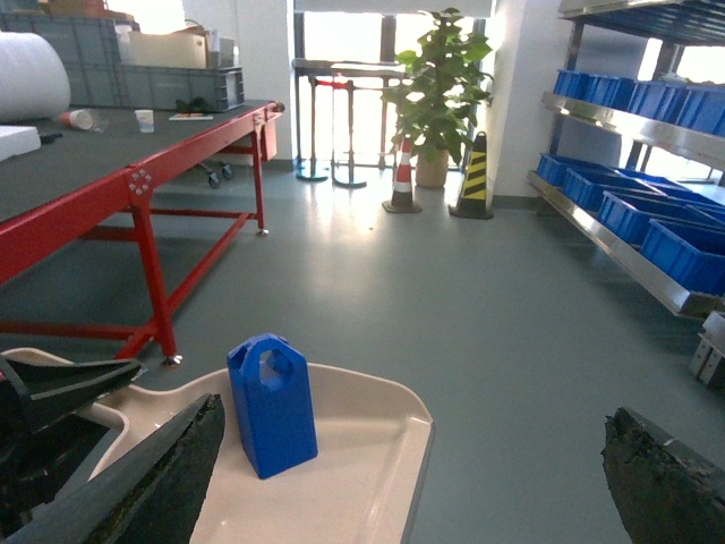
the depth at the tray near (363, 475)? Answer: Approximately 12.4 in.
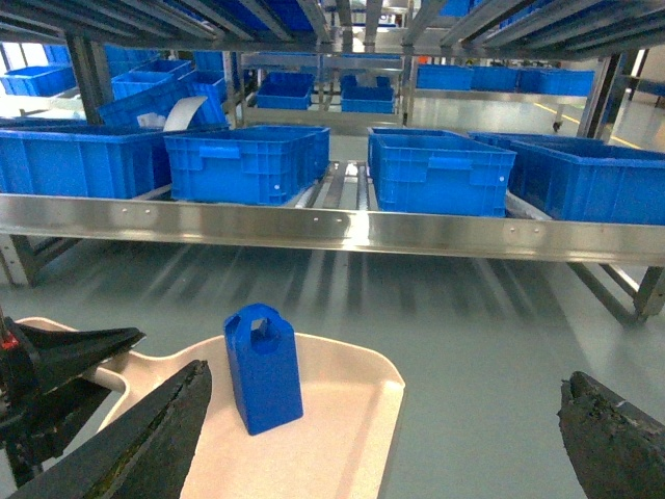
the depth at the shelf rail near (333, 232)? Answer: Approximately 39.2 in.
